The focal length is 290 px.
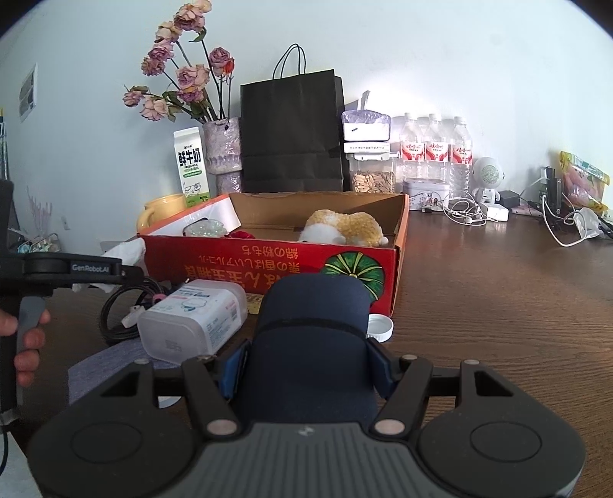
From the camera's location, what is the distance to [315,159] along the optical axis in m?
0.63

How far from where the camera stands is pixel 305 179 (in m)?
0.66

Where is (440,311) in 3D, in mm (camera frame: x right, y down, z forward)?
(133, 35, 262)

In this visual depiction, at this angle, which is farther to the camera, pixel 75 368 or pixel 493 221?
pixel 493 221

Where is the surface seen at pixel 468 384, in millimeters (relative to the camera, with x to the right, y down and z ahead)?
(48, 32, 70)

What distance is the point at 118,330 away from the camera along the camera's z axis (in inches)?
9.93

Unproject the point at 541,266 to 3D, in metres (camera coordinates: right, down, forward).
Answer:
(0.354, -0.015, 0.323)

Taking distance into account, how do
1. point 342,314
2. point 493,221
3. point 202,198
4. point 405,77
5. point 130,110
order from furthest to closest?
point 130,110
point 202,198
point 405,77
point 493,221
point 342,314

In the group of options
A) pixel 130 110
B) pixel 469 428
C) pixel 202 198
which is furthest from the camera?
pixel 130 110

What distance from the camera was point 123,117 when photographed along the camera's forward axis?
0.83m

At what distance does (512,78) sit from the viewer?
0.45 meters

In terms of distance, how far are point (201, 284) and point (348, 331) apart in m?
0.18

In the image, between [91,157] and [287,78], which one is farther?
[91,157]

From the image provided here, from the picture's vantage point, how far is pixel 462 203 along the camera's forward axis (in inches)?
22.14

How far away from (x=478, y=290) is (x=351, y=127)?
1.421 ft

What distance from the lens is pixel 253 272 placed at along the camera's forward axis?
0.938 ft

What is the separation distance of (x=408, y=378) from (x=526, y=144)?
0.81 metres

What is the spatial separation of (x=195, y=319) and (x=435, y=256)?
321mm

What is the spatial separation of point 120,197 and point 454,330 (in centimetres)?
128.4

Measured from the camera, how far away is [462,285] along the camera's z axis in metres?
0.30

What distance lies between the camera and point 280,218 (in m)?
0.50

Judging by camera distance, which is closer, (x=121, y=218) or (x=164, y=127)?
(x=164, y=127)

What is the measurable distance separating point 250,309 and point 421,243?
287 mm
